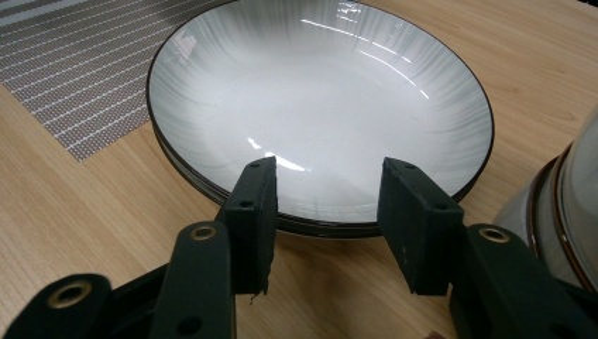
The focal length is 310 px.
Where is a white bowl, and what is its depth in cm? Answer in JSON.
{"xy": [310, 81], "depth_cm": 20.4}
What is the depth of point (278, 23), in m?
0.21
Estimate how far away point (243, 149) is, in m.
0.16
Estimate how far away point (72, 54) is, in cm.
21.2
